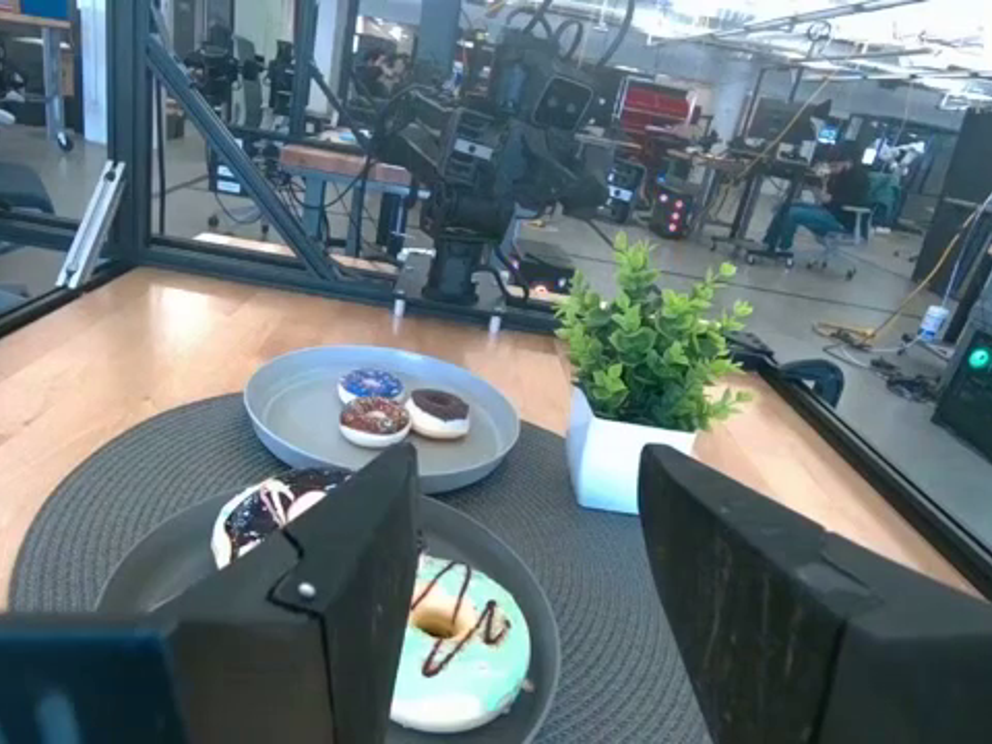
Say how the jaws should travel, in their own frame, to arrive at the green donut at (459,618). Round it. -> left 1 centimetre, down 14 centimetres, forward 13 centimetres
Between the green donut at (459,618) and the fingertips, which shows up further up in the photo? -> the fingertips
